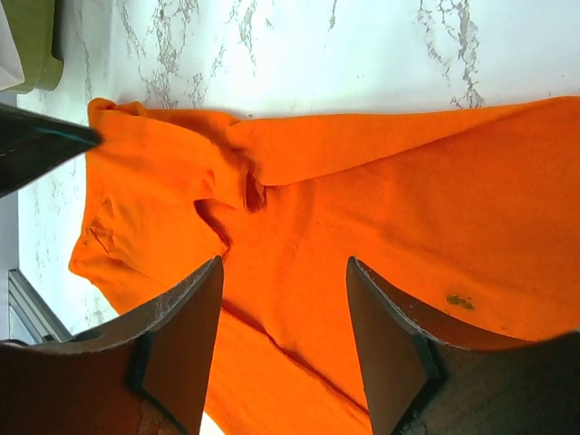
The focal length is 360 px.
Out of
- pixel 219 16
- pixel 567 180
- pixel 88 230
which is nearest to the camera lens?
pixel 567 180

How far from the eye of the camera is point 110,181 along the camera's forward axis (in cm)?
36.1

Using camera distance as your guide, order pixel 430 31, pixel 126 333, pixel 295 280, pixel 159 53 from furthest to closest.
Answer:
pixel 159 53, pixel 295 280, pixel 430 31, pixel 126 333

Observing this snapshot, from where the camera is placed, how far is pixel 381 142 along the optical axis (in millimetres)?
191

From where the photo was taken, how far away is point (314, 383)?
9.40 inches

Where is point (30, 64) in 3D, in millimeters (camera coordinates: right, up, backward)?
(-309, 184, -419)

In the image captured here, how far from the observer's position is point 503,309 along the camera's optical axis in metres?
0.169

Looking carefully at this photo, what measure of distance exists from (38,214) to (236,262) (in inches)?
18.28

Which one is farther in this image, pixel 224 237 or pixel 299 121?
pixel 224 237

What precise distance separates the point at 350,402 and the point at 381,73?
20.0cm

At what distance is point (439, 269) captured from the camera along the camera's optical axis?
18.4 centimetres

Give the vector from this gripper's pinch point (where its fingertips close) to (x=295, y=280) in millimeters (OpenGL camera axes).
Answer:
(7, -22, -93)

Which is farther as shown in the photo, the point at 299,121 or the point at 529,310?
the point at 299,121

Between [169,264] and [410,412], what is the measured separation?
0.957ft

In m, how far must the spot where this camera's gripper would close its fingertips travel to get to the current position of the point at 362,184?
0.083

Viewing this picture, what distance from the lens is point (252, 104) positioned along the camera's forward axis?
0.257 metres

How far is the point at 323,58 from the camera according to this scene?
217mm

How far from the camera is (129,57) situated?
35.2cm

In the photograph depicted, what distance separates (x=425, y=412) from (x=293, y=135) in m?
0.182

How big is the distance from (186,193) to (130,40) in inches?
7.34

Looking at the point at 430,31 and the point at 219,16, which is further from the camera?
the point at 219,16

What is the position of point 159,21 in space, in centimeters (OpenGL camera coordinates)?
(-11.7, 17.8, -31.7)

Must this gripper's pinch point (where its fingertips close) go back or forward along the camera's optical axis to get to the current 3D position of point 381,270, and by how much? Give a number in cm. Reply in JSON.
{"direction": "forward", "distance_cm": 5.5}

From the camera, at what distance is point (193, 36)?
289 millimetres

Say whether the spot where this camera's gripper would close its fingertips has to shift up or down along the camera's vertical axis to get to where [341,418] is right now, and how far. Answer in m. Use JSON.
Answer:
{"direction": "down", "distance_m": 0.109}

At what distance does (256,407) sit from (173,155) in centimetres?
21.2

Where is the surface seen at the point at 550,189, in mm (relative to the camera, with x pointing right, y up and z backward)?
(114, 12, -153)
